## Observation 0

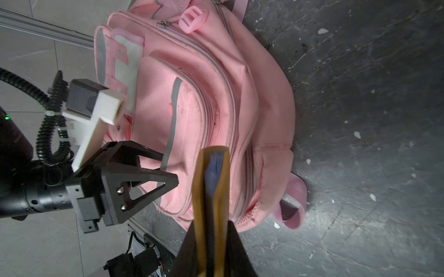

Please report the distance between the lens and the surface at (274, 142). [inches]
about 6.8 inches
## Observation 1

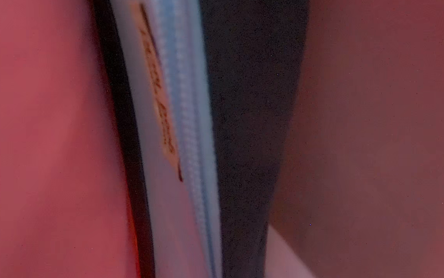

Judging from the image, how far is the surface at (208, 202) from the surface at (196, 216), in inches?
about 0.3 inches
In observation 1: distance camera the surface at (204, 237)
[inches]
about 3.1 inches
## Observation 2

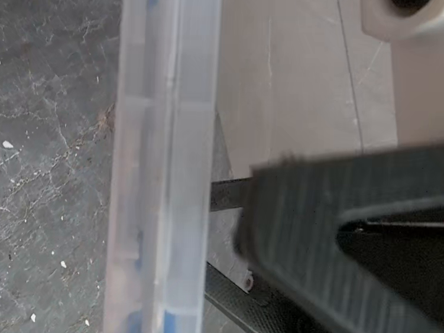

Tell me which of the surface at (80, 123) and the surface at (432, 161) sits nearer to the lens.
the surface at (432, 161)
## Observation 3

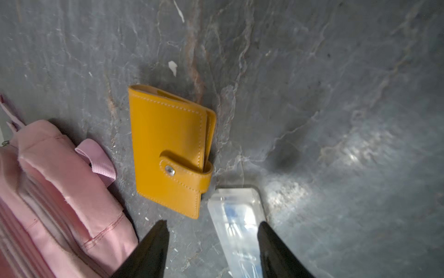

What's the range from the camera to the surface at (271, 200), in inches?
about 4.8 inches
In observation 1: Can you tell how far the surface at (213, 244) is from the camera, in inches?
about 3.0 inches
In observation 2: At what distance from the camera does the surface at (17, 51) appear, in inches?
about 12.6 inches
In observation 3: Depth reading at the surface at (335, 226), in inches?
about 4.1 inches
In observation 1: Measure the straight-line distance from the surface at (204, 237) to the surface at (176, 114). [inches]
about 1.4 inches
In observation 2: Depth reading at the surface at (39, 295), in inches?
about 11.6 inches
